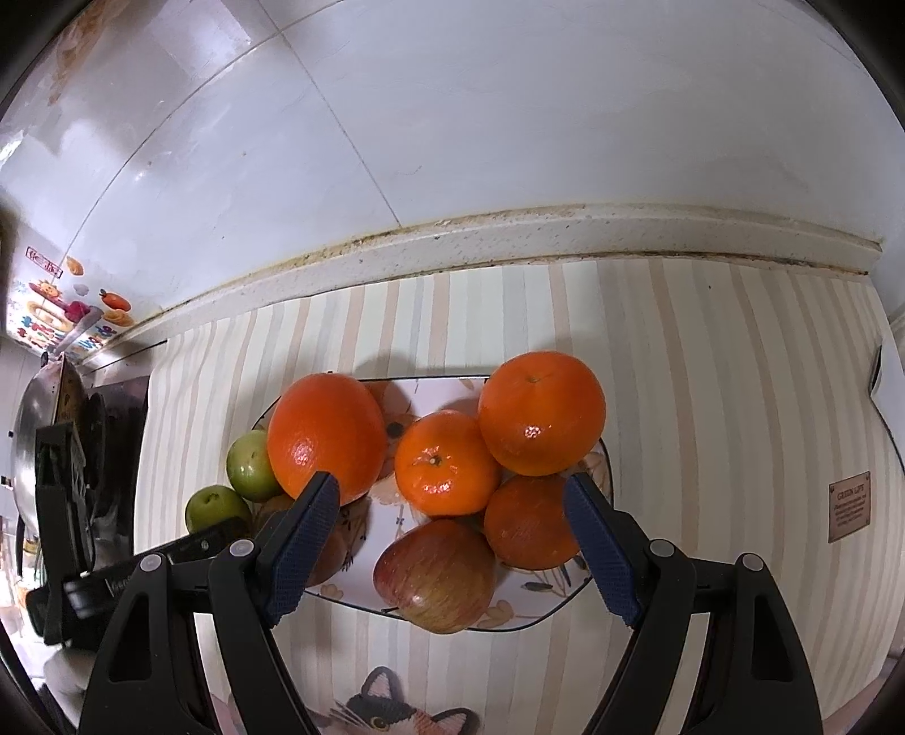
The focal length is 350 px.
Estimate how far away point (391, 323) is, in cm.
28.8
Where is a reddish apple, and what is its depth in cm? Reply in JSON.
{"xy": [438, 573], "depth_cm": 14.7}
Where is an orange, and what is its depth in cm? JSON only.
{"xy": [542, 406], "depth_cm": 15.1}
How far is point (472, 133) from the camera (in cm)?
17.4
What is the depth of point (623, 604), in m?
0.063
